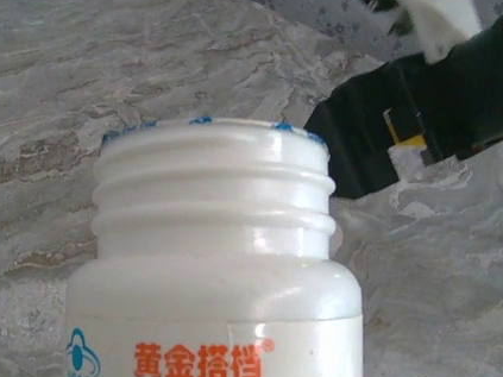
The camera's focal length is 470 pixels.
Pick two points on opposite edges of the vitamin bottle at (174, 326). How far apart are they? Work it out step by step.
Physical size ≈ 4.3 cm
Edge pixels: (65, 326), (362, 326)
Size in pixels = 362 − 65 = 297 px
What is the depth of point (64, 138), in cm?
40.0
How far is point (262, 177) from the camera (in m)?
0.063
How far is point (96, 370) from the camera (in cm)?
6.1
